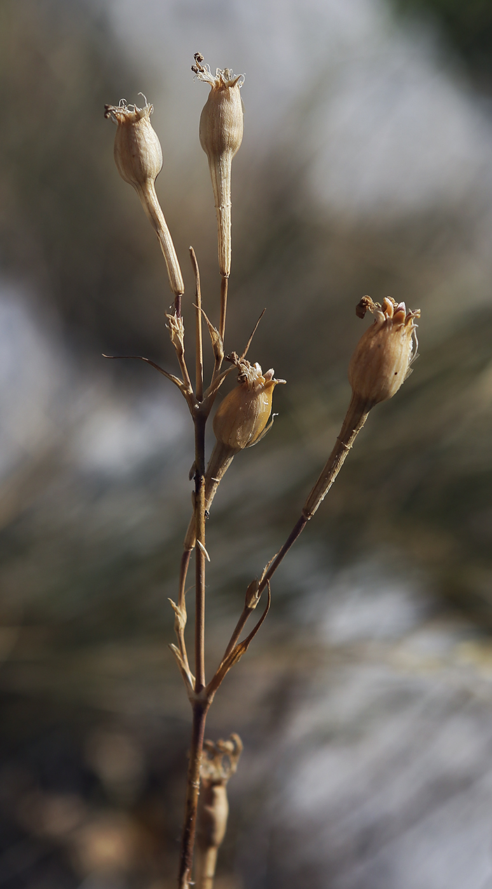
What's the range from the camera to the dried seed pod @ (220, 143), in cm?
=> 9.0 cm
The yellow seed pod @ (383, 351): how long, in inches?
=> 0.5 in
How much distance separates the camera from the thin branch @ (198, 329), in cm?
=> 9.4 cm
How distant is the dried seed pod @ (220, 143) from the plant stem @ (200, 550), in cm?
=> 5.3 cm
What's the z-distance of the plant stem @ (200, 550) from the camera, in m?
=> 0.096 m
